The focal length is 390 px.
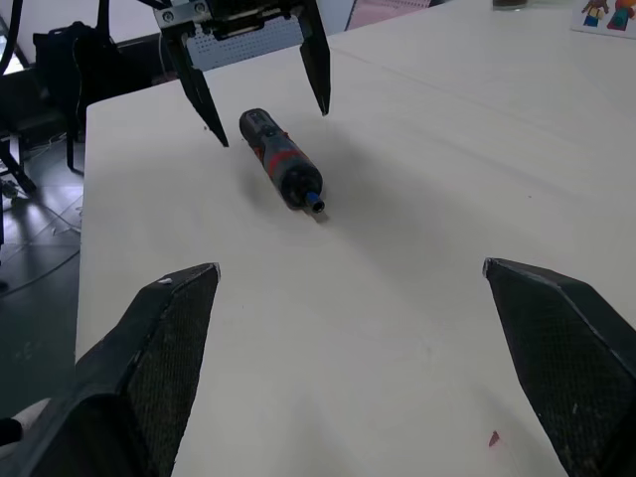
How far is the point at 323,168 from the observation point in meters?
0.336

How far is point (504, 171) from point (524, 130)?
0.073 metres

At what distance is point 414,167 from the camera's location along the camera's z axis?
0.313 metres

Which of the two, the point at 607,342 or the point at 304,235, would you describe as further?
the point at 304,235

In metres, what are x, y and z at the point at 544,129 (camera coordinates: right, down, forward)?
(0.197, -0.093, 0.330)

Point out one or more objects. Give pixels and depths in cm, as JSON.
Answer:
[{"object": "screwdriver", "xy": [283, 165], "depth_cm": 29.4}]

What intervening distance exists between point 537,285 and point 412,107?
0.361 m

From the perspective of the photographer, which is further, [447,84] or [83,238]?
[447,84]

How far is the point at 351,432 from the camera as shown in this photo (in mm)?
159

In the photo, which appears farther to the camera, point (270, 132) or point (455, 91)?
point (455, 91)

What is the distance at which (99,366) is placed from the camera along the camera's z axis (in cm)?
5.8

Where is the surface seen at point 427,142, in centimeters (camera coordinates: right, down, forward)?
(10.0, -8.5, 34.2)

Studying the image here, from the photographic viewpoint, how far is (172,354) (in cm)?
7.1

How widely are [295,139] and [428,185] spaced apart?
0.504ft

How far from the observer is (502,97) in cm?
39.1

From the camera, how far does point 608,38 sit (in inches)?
18.61

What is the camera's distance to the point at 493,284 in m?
0.101

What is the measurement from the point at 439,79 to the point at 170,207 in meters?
0.343
